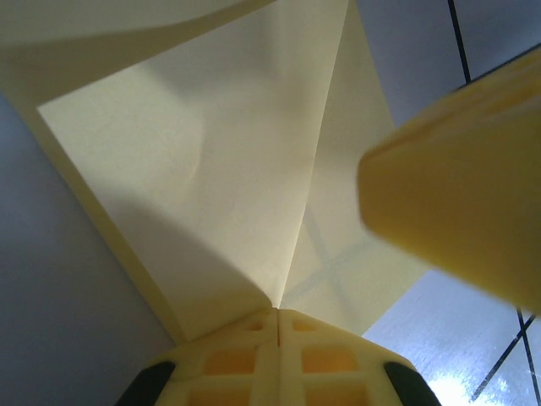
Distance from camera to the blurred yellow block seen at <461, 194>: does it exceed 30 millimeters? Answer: yes
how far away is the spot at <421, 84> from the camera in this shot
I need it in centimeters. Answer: 12.6 centimeters
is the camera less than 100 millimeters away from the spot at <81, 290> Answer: yes
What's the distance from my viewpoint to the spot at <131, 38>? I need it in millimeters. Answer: 74 millimeters
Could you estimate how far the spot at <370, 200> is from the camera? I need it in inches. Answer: 2.7 inches
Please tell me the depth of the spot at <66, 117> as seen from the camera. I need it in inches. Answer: 2.7 inches
